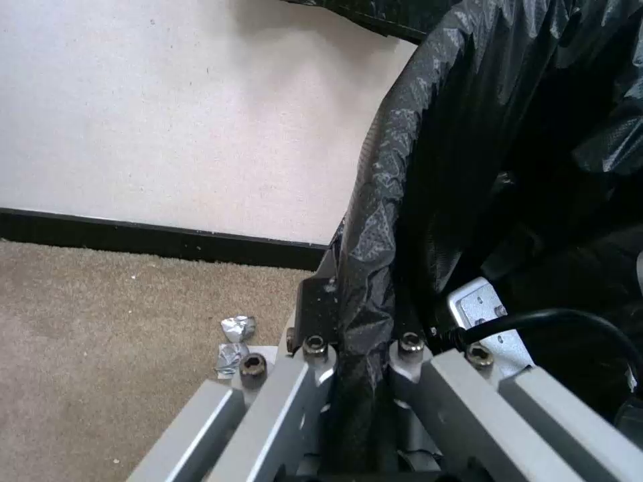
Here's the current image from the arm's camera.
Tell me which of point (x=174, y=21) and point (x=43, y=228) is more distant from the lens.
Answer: That's point (x=43, y=228).
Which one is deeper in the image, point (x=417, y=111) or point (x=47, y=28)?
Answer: Point (x=47, y=28) lies farther out.
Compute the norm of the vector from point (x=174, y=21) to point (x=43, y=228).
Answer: I'd say 381 millimetres.
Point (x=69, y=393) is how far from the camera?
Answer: About 459 millimetres.
